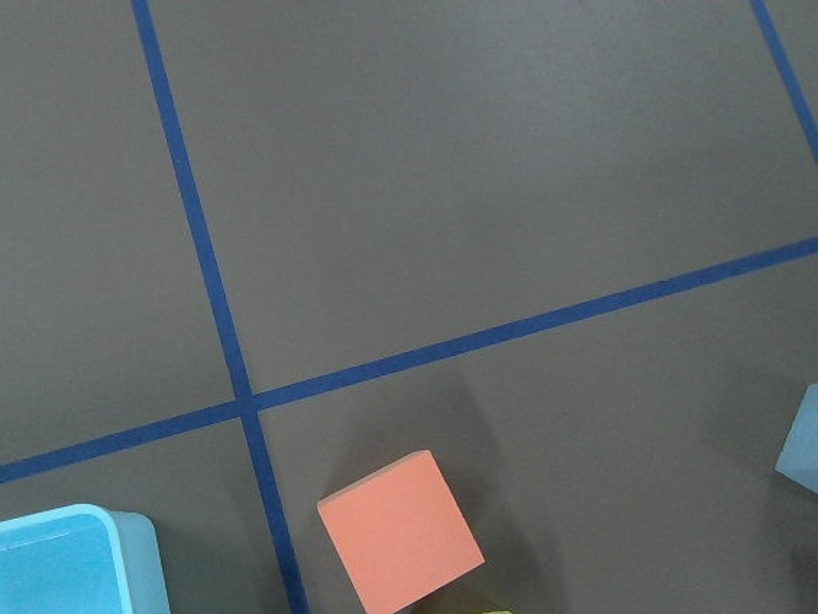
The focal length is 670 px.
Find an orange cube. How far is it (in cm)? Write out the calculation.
Location: (398, 529)
Edges: (370, 476), (428, 592)
Span in pixels = sqrt((428 - 370)^2 + (592 - 476)^2) = 130 px
Physical span: about 6.2 cm
Distance = focal length * physical span / span in pixels = 670 * 6.2 / 130 = 32.0 cm
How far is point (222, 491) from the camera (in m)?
0.382
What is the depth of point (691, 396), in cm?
40.7
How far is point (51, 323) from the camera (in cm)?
39.2
